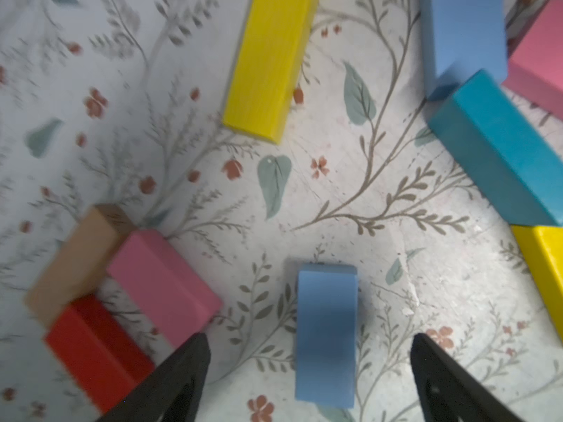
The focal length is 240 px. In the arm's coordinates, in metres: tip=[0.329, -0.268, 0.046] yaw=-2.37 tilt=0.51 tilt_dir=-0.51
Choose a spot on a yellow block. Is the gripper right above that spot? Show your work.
Yellow block: pixel (279, 19)
Going straight down, the gripper lands at: (314, 322)
Error right in the image ≈ -0.016 m
Error up in the image ≈ 0.137 m
Image right, in the arm's axes = (cos(yaw), sin(yaw)) = (cos(-2.37), sin(-2.37)) = (-0.717, -0.697)
Image up, in the arm's axes = (-sin(yaw), cos(yaw)) = (0.697, -0.717)
Move = error right × image right + error up × image up = -0.016 × (-0.717, -0.697) + 0.137 × (0.697, -0.717) = (0.107, -0.087) m
Goal = tip + move = (0.329, -0.268) + (0.107, -0.087) = (0.436, -0.355) m
Length of the move = √(0.107² + (-0.087)²) = 0.138 m
Lined up (within 0.02 m)? 0.138 ≥ 0.02, so no
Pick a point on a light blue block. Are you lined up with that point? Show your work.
Light blue block: pixel (464, 47)
Going straight down, the gripper lands at: (314, 322)
Error right in the image ≈ 0.066 m
Error up in the image ≈ 0.115 m
Image right, in the arm's axes = (cos(yaw), sin(yaw)) = (cos(-2.37), sin(-2.37)) = (-0.717, -0.697)
Image up, in the arm's axes = (-sin(yaw), cos(yaw)) = (0.697, -0.717)
Move = error right × image right + error up × image up = 0.066 × (-0.717, -0.697) + 0.115 × (0.697, -0.717) = (0.033, -0.128) m
Goal = tip + move = (0.329, -0.268) + (0.033, -0.128) = (0.362, -0.396) m
Length of the move = √(0.033² + (-0.128)²) = 0.132 m
Lined up (within 0.02 m)? 0.132 ≥ 0.02, so no
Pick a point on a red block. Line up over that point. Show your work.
Red block: pixel (89, 341)
Going straight down, the gripper lands at: (314, 322)
Error right in the image ≈ -0.132 m
Error up in the image ≈ -0.020 m
Image right, in the arm's axes = (cos(yaw), sin(yaw)) = (cos(-2.37), sin(-2.37)) = (-0.717, -0.697)
Image up, in the arm's axes = (-sin(yaw), cos(yaw)) = (0.697, -0.717)
Move = error right × image right + error up × image up = -0.132 × (-0.717, -0.697) + (-0.020) × (0.697, -0.717) = (0.081, 0.106) m
Goal = tip + move = (0.329, -0.268) + (0.081, 0.106) = (0.410, -0.162) m
Length of the move = √(0.081² + 0.106²) = 0.133 m
Lined up to begin with (within 0.02 m)? 0.133 ≥ 0.02, so no
